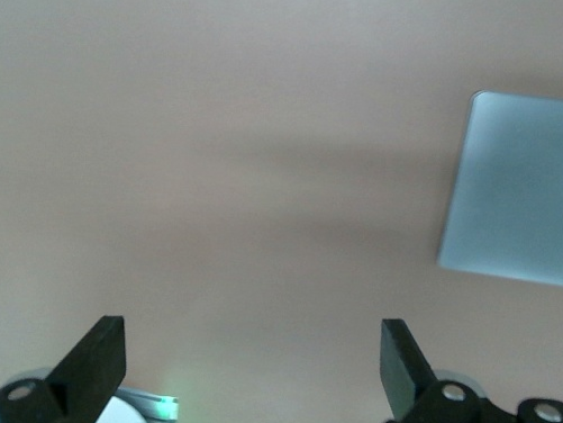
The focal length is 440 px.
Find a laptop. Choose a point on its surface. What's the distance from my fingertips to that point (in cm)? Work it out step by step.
Where the fingertips would meet: pixel (254, 327), depth: about 16.4 cm
Laptop: pixel (544, 205), depth: about 48.3 cm
Ahead = object depth - fingertip depth = 48.3 - 16.4 = 31.9 cm
Right of the fingertips: about 30.3 cm
Down from the fingertips: about -1.4 cm
Total distance = sqrt(ahead^2 + right^2 + down^2) = sqrt(31.9^2 + 30.3^2 + (-1.4)^2) = 44.0 cm
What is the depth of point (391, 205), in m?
0.509
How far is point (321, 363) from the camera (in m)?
0.577
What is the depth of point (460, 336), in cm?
54.2
